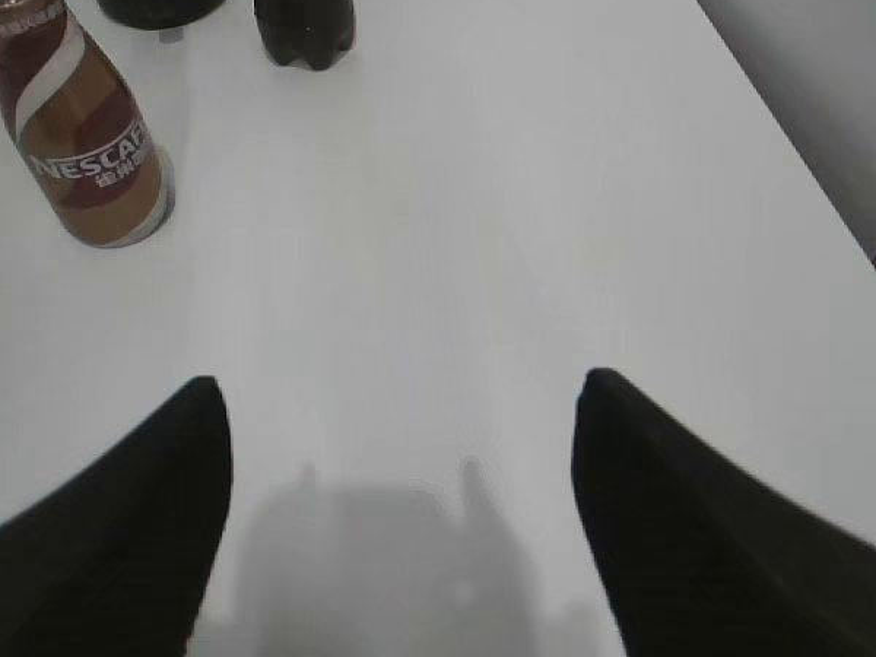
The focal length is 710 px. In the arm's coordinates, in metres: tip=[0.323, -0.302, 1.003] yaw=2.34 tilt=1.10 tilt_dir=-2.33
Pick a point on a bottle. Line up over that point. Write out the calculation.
Bottle: at (73, 120)
Spot straight below the gripper: (440, 647)
Offset right in the picture: about -0.141 m
Offset up in the picture: about 0.187 m
Picture right, in the arm's axes = (cos(yaw), sin(yaw)) = (cos(2.34), sin(2.34)) = (-0.696, 0.718)
Picture up, in the arm's axes = (-sin(yaw), cos(yaw)) = (-0.718, -0.696)
Move = offset right * picture right + offset up * picture up = -0.141 * (-0.696, 0.718) + 0.187 * (-0.718, -0.696) = (-0.036, -0.231) m
Target = tip + move = (0.323, -0.302) + (-0.036, -0.231) = (0.287, -0.533) m
Length of the move = sqrt((-0.036)^2 + (-0.231)^2) = 0.234 m
Lined up to begin with (within 0.02 m)? 0.234 >= 0.02, so no
